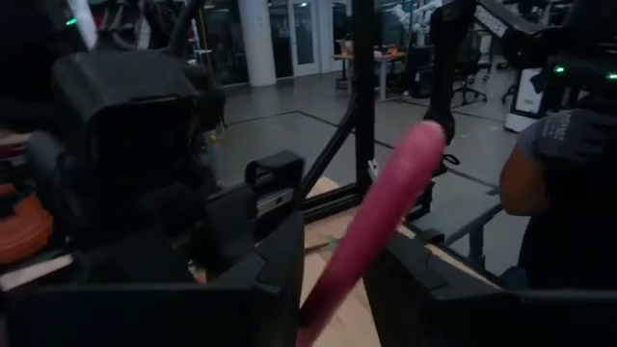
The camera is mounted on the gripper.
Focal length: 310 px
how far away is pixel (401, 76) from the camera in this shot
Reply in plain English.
The distance from the camera to pixel (401, 76) is 17.4 feet.

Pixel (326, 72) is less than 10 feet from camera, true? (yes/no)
No

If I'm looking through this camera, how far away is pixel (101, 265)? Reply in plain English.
From the lens, pixel (101, 265) is about 0.4 feet away.

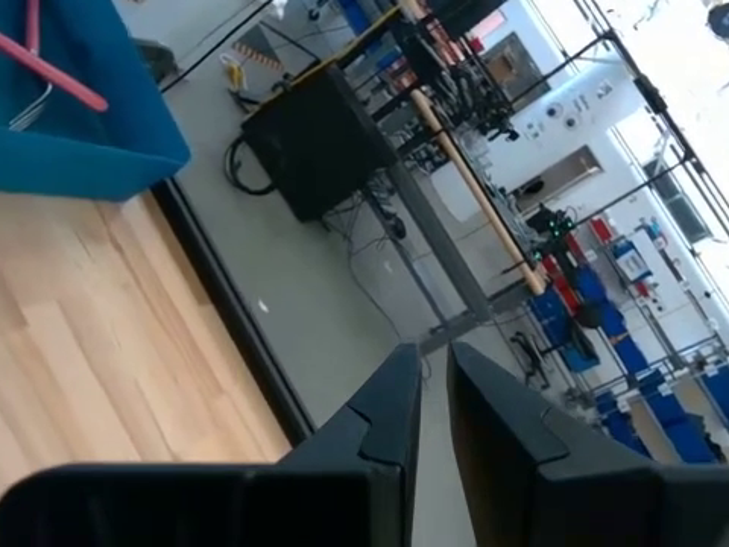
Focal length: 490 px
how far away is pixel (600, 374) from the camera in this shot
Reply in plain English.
The distance from the camera to pixel (600, 374) is 12.8 feet.

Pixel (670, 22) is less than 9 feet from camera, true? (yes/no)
No

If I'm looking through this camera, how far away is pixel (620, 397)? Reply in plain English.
From the lens, pixel (620, 397) is about 12.7 feet away.

